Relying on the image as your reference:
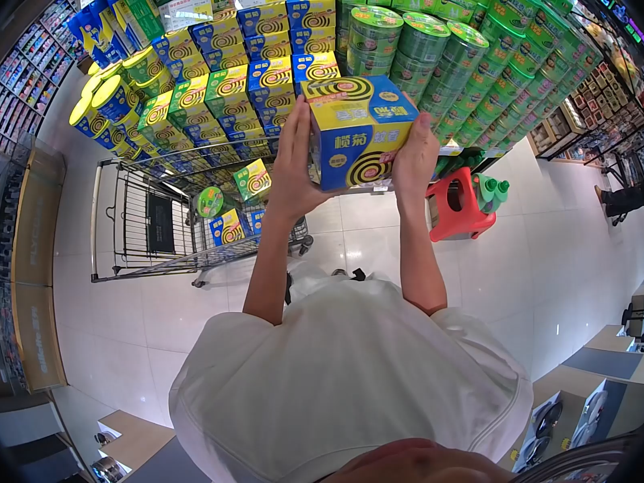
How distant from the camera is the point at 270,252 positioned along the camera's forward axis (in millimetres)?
377

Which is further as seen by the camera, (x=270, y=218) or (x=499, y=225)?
(x=499, y=225)

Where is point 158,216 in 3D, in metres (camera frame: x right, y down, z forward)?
(-0.700, -0.099, 0.893)

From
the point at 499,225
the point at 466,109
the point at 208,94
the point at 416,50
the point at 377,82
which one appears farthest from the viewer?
the point at 499,225

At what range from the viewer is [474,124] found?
83.9cm

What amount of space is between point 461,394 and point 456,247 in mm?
1556

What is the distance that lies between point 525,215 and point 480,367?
6.570 feet

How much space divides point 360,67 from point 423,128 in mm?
459

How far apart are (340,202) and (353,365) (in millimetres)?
1400

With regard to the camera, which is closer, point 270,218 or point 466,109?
point 270,218

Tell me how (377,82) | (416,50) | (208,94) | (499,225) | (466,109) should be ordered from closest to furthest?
(377,82)
(416,50)
(208,94)
(466,109)
(499,225)

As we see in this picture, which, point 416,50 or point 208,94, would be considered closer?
point 416,50

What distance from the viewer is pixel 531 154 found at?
1603 mm

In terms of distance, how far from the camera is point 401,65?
1.805 ft

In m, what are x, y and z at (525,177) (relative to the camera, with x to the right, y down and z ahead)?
(1.801, -0.540, 1.585)

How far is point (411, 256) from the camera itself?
363mm

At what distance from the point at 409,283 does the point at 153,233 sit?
96.5cm

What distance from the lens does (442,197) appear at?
4.261 ft

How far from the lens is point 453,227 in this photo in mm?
1316

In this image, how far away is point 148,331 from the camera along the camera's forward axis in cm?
142.0

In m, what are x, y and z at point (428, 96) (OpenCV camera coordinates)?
(0.373, -0.498, 0.695)

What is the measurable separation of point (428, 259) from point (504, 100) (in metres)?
0.799

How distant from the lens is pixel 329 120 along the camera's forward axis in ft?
0.828
